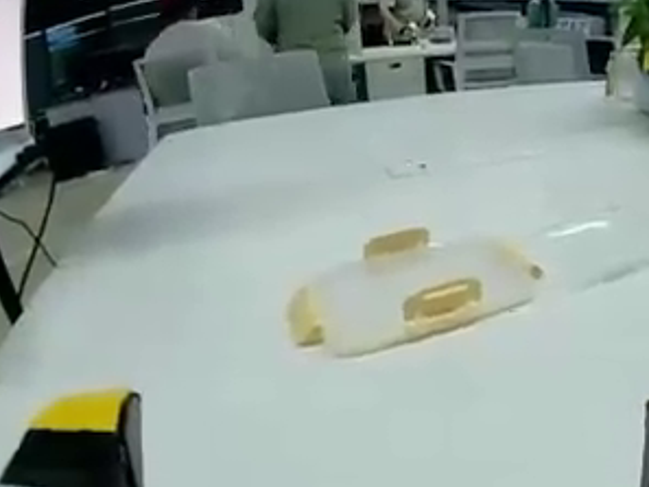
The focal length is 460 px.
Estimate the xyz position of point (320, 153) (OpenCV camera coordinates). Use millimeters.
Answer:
(-9, -156, 798)

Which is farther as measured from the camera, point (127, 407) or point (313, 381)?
point (313, 381)

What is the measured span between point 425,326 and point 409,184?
0.313 meters

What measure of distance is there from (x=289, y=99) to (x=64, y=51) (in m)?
4.171

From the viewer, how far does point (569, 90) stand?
1.117 meters

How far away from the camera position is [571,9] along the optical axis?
4.728 metres

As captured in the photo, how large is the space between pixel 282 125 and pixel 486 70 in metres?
2.227

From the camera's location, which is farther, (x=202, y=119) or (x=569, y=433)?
(x=202, y=119)

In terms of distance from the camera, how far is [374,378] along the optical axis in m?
0.292

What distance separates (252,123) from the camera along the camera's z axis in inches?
44.97

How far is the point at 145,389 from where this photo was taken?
1.008ft

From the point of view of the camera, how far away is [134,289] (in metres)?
0.440

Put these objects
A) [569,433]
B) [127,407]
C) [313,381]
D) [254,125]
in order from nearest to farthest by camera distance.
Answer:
[127,407], [569,433], [313,381], [254,125]

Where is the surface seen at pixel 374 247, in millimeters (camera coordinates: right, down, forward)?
(43, 4, 399)

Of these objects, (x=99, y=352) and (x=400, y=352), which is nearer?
(x=400, y=352)

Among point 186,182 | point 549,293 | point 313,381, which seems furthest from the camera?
point 186,182

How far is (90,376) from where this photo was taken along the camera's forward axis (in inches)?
12.72

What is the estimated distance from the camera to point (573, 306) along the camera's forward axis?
0.314m

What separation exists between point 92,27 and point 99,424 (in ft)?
17.510

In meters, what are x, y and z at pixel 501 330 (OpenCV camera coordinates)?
(0.124, 0.065, 0.308)

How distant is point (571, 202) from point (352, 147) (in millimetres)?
425

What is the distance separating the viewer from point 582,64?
8.374 feet

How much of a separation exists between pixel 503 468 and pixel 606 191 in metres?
0.414
